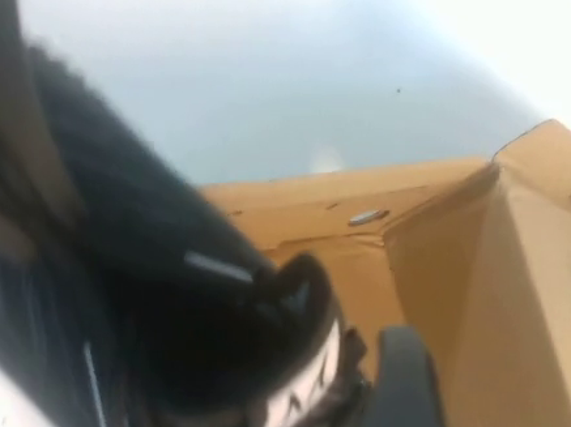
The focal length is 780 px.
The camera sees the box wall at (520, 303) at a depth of 448 mm.
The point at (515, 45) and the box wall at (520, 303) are 316 mm apart.
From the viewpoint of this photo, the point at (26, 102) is 165 mm away.
